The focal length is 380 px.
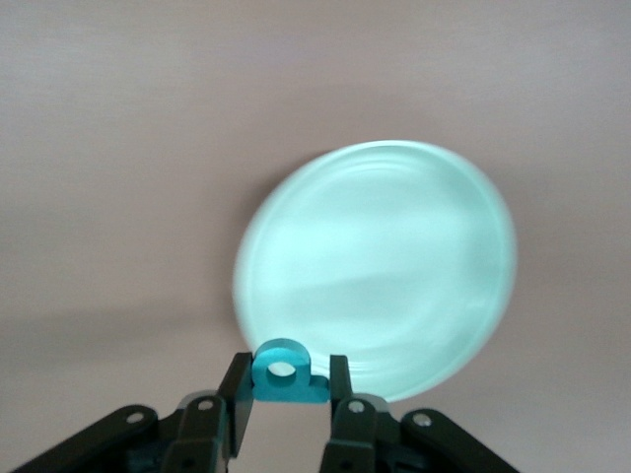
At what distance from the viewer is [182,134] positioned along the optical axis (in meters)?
0.243

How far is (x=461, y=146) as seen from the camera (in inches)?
10.97

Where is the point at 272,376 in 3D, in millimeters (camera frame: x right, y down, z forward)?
(-18, 55, 150)

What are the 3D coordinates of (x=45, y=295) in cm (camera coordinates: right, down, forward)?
(-18.4, 3.9, 25.5)

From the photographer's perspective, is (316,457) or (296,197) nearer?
(296,197)

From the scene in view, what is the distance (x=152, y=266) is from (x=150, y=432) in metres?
0.173

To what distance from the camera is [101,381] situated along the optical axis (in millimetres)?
280

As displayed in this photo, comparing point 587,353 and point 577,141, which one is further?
point 587,353

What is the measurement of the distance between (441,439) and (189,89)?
22.9 centimetres

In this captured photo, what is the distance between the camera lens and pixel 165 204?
25.3 cm

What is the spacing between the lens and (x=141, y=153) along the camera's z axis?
0.793ft

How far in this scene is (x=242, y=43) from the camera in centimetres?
23.4

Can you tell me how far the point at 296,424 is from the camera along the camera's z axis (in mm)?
322

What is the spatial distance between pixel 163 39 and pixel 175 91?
0.096 ft

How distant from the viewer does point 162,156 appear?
24.4 cm

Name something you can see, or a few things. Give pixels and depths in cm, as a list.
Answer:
- green plate [374, 266]: 28.9 cm

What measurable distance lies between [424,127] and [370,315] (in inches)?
5.78

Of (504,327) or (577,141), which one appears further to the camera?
(504,327)
